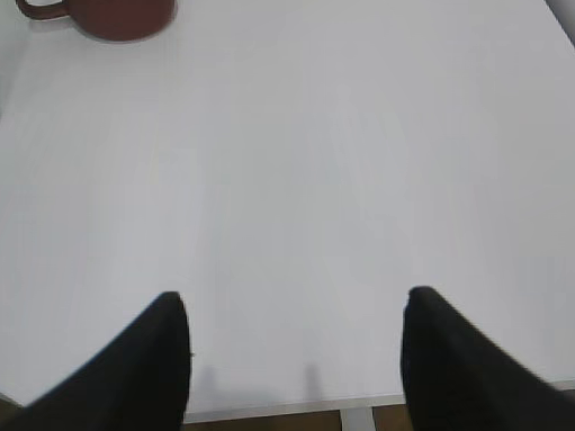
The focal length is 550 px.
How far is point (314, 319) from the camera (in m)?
0.297
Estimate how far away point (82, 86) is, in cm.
39.9
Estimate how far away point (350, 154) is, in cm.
36.6
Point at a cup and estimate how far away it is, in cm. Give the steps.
Position in the image: (118, 5)
Endpoints: (18, 5), (174, 5)
Span in the image = 174 - 18 = 156 px
Real span: about 11.1 cm
Distance = focal length * real span / span in the image = 550 * 11.1 / 156 = 39.1 cm
